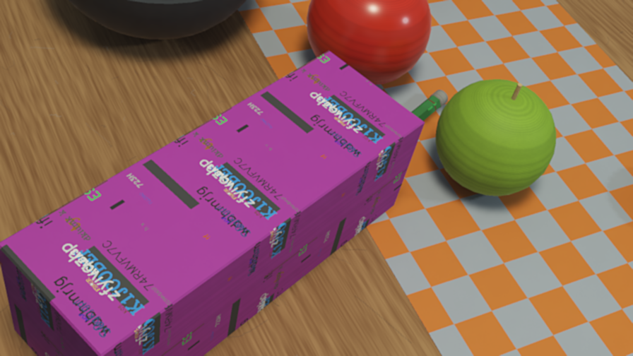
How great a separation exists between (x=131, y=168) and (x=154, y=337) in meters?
0.077

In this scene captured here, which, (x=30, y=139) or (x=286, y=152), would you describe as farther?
(x=30, y=139)

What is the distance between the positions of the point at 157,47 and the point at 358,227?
0.179 metres

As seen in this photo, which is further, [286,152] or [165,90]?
[165,90]

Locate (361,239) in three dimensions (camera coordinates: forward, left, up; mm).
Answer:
(442, -24, -33)

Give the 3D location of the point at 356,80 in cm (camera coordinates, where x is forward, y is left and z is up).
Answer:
(42.2, -2.0, 5.0)

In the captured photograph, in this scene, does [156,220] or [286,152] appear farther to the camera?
[286,152]

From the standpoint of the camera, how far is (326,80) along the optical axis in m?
0.418

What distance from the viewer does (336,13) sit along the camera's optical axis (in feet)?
1.557

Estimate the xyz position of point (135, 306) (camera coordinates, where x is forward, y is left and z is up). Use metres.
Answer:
(0.317, 0.069, -0.049)

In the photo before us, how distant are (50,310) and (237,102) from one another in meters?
0.208

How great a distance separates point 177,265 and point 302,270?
0.308ft

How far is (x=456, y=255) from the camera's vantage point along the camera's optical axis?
44.5cm

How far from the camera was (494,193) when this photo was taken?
17.91 inches

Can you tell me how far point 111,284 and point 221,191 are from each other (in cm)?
6.5

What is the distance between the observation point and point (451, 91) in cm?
53.2

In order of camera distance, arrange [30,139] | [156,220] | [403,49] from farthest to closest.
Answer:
[403,49] > [30,139] > [156,220]

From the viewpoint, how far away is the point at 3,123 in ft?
1.490

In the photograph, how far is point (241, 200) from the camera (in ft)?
1.177

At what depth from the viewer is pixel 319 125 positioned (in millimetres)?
396

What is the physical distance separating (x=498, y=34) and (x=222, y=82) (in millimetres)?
203

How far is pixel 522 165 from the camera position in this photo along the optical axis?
1.437 ft

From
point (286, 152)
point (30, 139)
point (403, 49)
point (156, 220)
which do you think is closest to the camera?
point (156, 220)
